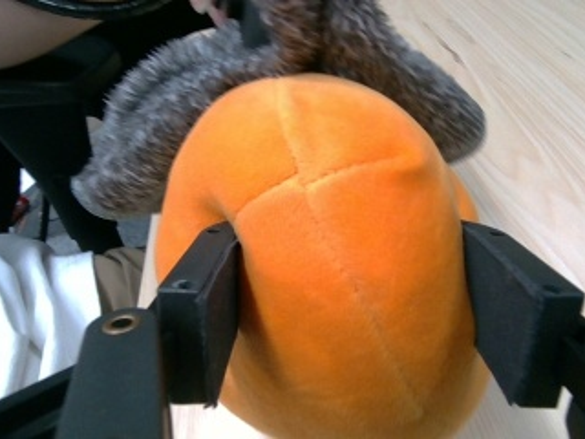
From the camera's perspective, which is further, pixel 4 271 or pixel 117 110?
pixel 4 271

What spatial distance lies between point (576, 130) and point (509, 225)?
0.102m

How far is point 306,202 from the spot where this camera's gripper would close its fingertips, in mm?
35

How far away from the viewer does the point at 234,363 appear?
9.5cm

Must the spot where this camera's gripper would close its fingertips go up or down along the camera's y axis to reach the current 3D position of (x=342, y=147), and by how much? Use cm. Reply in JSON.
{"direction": "up", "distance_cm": 2.2}

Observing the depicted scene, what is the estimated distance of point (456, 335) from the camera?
0.279ft

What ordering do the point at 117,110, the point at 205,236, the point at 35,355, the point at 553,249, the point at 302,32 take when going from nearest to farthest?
the point at 205,236 → the point at 302,32 → the point at 117,110 → the point at 553,249 → the point at 35,355

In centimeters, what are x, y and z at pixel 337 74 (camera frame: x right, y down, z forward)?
(1.4, -4.6, 12.4)

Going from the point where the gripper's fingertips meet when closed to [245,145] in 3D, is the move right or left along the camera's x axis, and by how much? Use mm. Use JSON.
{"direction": "left", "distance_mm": 24}

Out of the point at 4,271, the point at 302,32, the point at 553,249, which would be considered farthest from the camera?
the point at 4,271

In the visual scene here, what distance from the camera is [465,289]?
0.090m

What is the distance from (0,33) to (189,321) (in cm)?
39.3

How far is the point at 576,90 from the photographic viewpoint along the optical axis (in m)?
0.285

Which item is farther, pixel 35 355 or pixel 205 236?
pixel 35 355

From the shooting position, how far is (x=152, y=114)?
0.459 ft

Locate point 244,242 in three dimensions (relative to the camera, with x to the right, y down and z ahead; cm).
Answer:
(-1.0, 0.5, 8.6)

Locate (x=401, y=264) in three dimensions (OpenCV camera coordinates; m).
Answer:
(0.022, 0.009, 0.080)

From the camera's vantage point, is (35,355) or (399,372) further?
(35,355)

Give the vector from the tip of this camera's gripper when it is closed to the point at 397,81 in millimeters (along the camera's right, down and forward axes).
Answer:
(20, -51, 16)

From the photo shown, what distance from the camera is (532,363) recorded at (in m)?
0.069

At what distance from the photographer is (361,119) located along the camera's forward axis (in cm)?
8.5

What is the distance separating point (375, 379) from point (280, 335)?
21 millimetres

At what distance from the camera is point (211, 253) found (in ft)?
0.269

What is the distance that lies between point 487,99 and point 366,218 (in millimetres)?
272

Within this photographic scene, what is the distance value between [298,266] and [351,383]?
2.6 cm

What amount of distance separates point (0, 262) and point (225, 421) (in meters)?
0.248

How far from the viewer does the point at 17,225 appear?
131.2 cm
